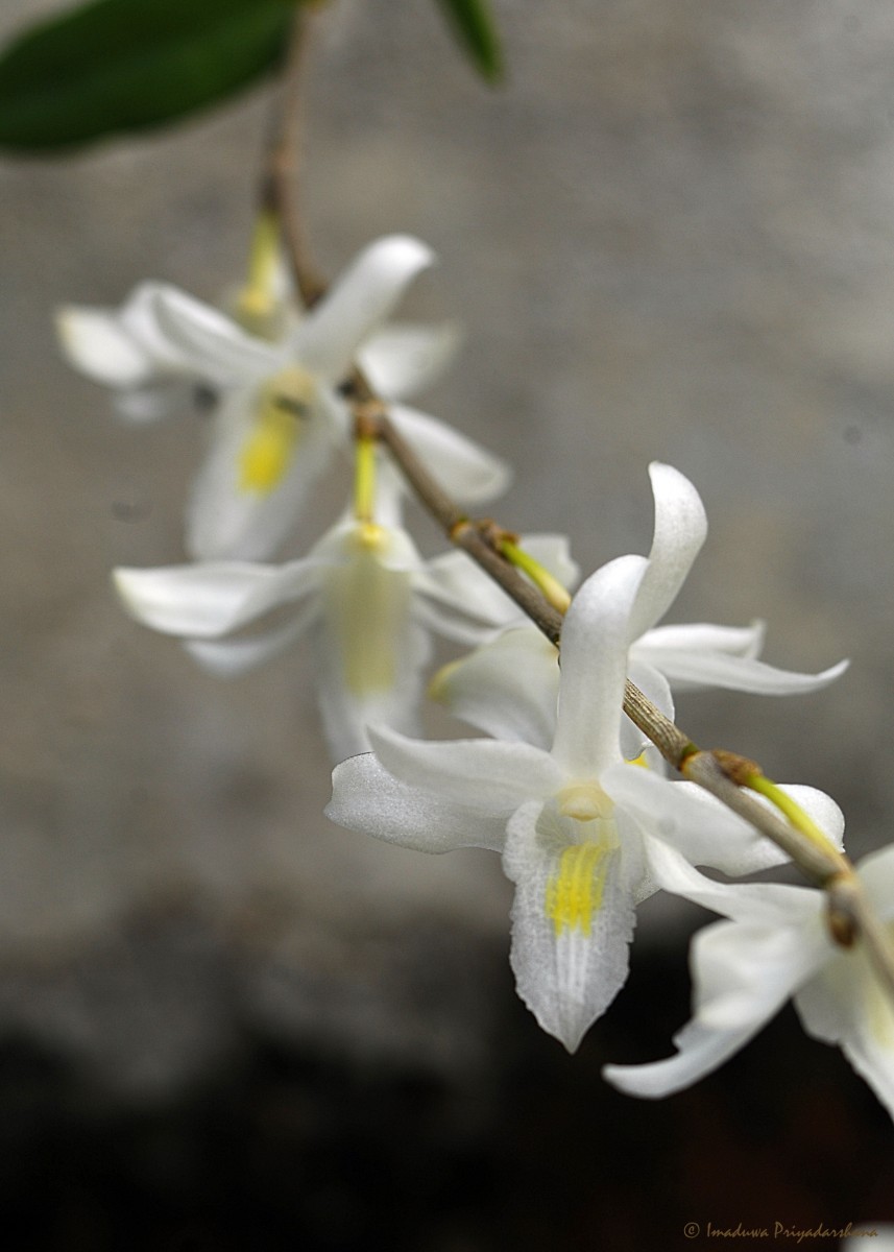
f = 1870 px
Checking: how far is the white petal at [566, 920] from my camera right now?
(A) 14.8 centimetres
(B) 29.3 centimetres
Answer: (A)
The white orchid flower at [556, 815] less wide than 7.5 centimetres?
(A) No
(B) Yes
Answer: (B)
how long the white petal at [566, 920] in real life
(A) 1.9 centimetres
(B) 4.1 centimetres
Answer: (A)
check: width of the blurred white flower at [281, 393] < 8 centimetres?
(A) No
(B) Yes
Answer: (B)
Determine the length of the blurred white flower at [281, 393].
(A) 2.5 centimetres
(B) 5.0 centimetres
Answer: (B)
